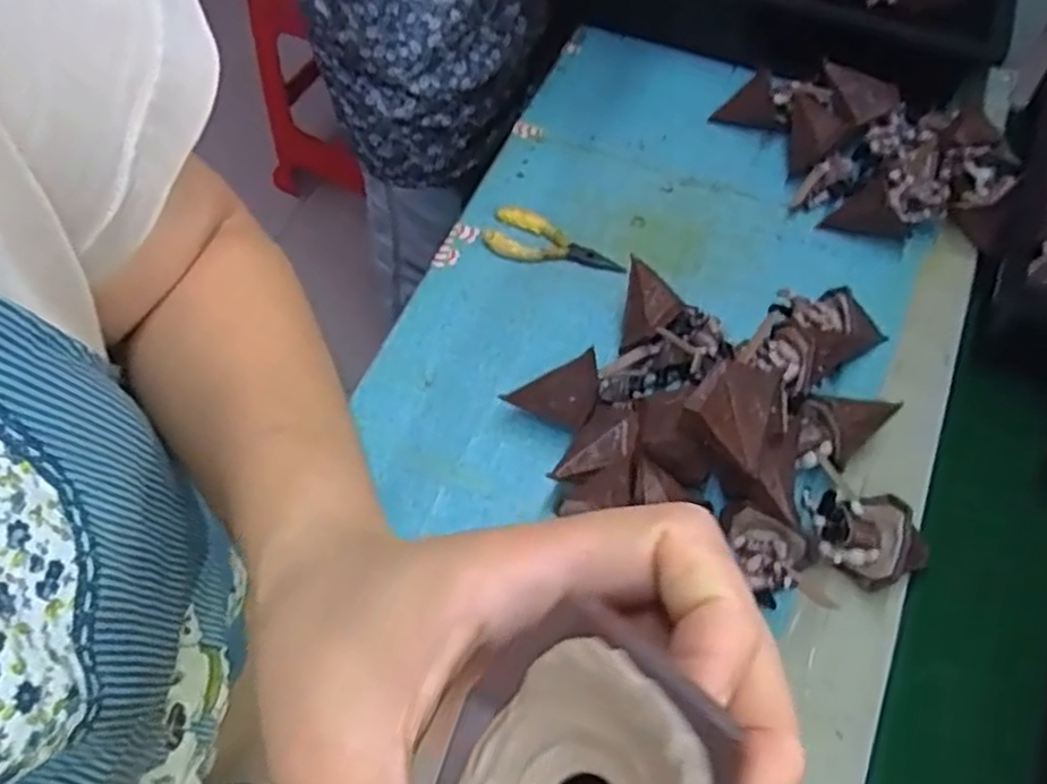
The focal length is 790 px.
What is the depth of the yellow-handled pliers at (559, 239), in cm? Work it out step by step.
Edge pixels: (487, 228), (621, 272)
Physical span parallel to the image plane ≈ 12.7 cm
Span in the image = √((621 - 487)² + (272 - 228)²) = 141 px
Depth = focal length · physical span / span in the image = 790 · 12.7 / 141 = 71.2 cm
